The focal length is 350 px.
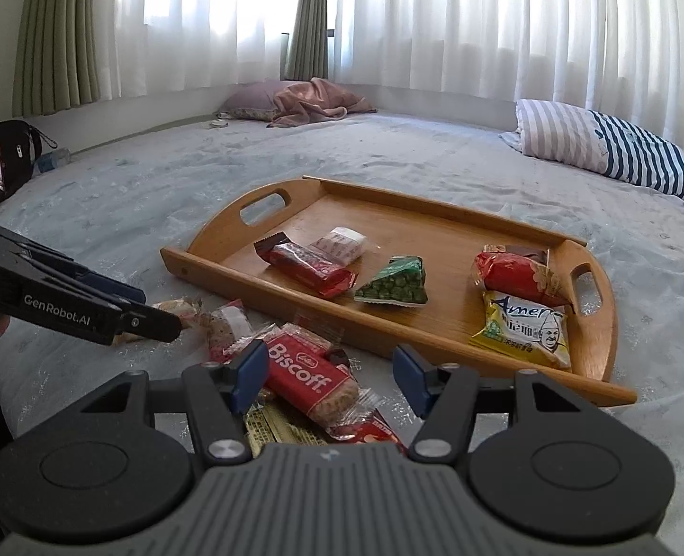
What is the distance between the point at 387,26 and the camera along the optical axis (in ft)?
4.59

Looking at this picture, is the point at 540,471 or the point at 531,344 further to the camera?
the point at 531,344

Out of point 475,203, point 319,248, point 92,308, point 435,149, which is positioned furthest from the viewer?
point 435,149

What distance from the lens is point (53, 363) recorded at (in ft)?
0.59

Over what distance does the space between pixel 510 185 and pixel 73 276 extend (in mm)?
668

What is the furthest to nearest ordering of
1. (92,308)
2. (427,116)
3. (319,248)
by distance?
(427,116)
(319,248)
(92,308)

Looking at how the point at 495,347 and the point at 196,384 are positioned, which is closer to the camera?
the point at 196,384

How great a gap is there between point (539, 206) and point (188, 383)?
55.5 centimetres

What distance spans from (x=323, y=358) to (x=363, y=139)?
0.81m

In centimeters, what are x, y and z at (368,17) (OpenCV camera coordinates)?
(14.1, -129.1, 141.4)

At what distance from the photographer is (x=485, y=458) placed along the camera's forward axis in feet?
0.17

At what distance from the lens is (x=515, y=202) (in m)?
0.49

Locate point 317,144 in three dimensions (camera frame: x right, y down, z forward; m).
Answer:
(-0.057, -0.316, 0.797)

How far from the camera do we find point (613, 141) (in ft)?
2.87

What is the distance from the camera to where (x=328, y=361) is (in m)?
0.20

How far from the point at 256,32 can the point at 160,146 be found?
0.84 m

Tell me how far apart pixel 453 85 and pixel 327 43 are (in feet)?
2.22

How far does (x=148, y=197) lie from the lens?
17.40 inches

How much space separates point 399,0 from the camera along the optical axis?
131.1 cm

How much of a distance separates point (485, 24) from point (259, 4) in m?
1.02

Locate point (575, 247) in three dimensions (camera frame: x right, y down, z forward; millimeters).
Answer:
(251, -30, 319)

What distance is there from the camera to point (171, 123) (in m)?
1.13

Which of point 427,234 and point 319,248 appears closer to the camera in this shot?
point 319,248
